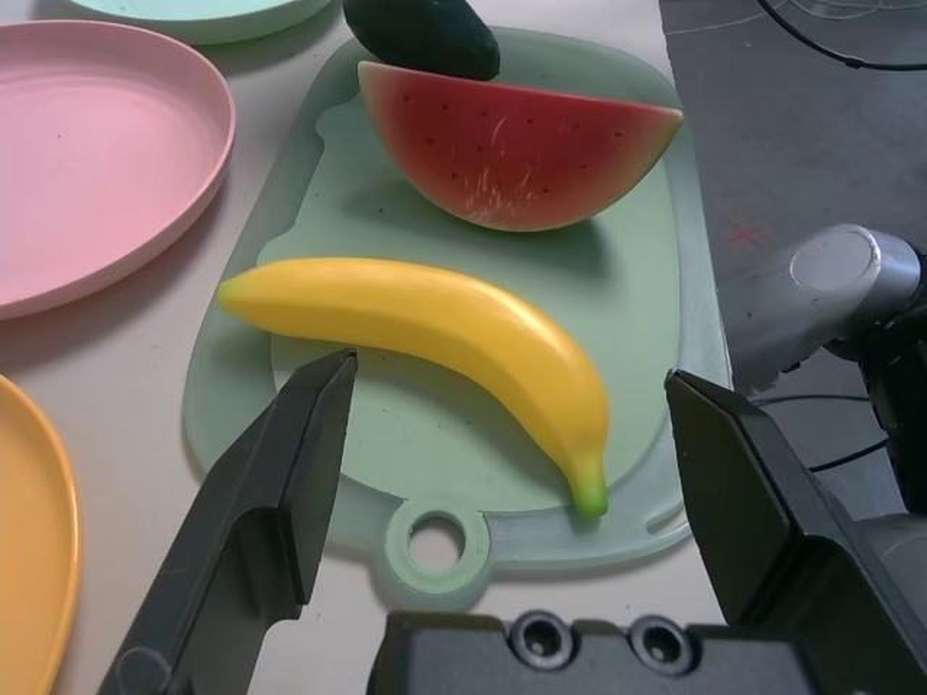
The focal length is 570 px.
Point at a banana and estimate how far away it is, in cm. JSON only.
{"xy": [458, 322], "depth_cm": 22.1}
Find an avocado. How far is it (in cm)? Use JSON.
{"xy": [420, 35], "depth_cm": 30.8}
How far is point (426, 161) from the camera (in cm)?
26.5
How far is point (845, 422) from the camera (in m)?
1.15
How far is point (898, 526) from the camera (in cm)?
42.1
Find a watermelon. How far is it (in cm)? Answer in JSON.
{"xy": [510, 158], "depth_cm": 25.5}
